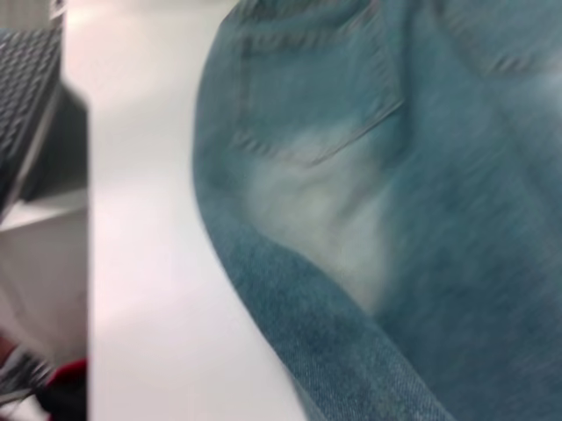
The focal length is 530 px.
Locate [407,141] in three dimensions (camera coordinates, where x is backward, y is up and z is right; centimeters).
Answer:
(-36.2, 4.8, 8.2)

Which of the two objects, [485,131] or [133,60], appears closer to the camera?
[485,131]

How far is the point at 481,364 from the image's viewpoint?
26.1 centimetres

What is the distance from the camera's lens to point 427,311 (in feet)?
0.926

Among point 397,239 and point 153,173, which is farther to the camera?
point 153,173

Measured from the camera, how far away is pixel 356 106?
394mm

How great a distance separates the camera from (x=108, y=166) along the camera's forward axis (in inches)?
16.09

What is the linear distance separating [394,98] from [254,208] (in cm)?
13.3

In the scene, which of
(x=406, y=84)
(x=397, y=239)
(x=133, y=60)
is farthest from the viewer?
(x=133, y=60)

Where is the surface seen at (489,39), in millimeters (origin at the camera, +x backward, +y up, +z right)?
(-410, 131, 155)

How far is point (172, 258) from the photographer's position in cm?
34.6

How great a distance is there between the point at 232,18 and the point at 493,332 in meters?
0.358

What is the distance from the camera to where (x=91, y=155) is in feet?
1.378

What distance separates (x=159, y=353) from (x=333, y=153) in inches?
6.79

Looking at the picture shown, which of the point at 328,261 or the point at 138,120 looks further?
the point at 138,120

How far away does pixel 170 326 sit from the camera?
316 mm

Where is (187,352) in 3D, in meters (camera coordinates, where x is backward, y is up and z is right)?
(-0.303, -0.080, -0.056)

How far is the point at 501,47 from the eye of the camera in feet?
1.319

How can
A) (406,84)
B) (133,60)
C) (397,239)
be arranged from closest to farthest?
(397,239) → (406,84) → (133,60)

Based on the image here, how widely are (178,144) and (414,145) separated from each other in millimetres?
176

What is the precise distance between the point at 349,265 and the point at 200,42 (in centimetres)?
27.6

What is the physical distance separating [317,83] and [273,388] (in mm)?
240

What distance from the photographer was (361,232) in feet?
1.057
